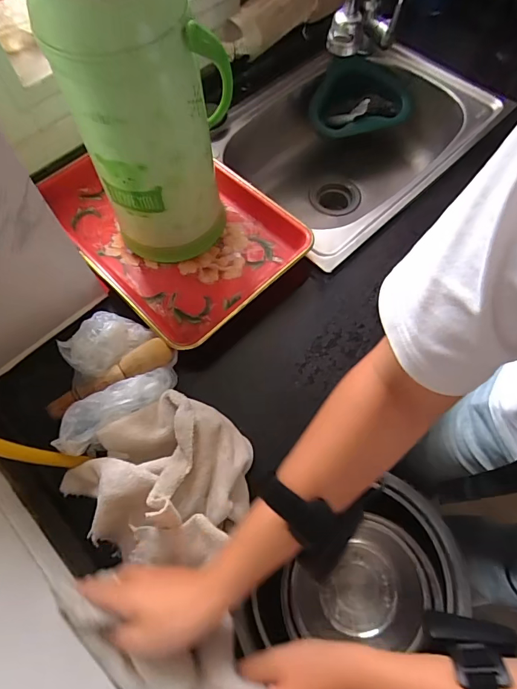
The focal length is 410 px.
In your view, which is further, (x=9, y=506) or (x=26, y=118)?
(x=26, y=118)

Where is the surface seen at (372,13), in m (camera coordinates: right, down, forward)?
(0.218, -0.630, 0.789)

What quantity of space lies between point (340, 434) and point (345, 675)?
18.1cm

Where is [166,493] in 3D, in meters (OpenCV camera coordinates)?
(-0.094, 0.152, 0.424)

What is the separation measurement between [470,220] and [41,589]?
43.3cm

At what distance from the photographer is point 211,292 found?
60.2 centimetres

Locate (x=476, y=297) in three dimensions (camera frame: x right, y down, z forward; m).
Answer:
(0.127, -0.028, 0.241)

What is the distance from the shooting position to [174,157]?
48.6 cm

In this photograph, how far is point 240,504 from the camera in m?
0.445

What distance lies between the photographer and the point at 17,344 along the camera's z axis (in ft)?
1.830

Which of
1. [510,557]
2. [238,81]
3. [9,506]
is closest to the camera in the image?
[9,506]

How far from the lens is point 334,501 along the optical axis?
33.1 cm

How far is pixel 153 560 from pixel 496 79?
1.098m

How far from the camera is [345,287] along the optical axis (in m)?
0.604

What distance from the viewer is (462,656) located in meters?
0.310

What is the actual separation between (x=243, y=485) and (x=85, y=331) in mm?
269

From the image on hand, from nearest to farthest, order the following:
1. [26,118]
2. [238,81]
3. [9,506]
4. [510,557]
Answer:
[9,506] → [26,118] → [510,557] → [238,81]

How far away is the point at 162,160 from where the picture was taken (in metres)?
0.482

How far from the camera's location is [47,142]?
64.0cm

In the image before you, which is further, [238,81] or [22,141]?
[238,81]

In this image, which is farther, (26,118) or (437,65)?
(437,65)

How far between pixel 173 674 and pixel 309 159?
936 millimetres

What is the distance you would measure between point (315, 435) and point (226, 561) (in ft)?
0.390
